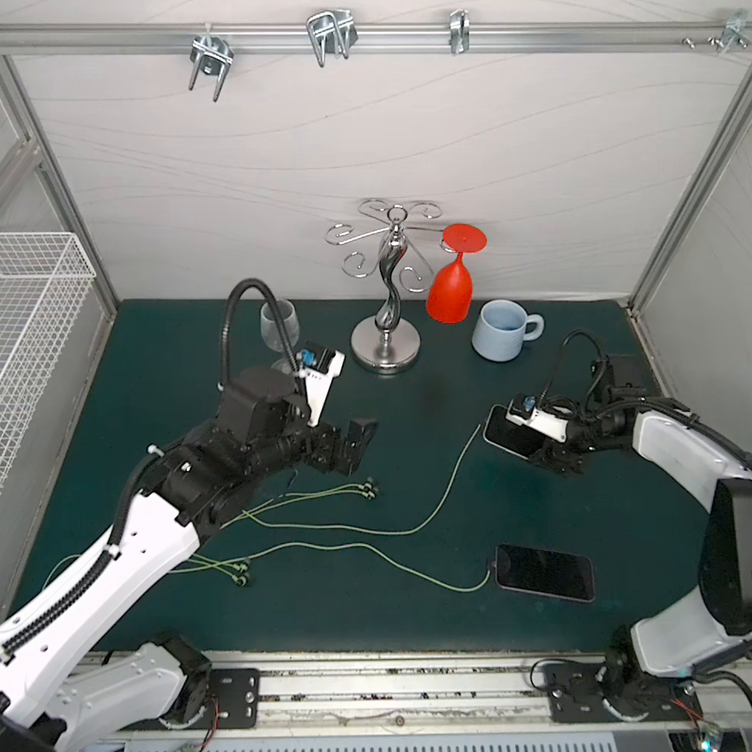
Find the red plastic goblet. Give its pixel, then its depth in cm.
(450, 288), 99.3 cm
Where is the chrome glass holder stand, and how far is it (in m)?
(389, 344), 1.158 m
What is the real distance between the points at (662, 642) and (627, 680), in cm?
9.6
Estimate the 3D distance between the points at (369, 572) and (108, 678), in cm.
41.9
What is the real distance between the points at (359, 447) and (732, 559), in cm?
36.8
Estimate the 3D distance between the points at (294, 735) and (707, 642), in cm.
51.1
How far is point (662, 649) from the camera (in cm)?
61.9
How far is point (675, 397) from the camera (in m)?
1.139
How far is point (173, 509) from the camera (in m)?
0.493
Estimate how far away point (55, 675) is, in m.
0.417
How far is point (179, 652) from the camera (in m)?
0.663
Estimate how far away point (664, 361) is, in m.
1.199
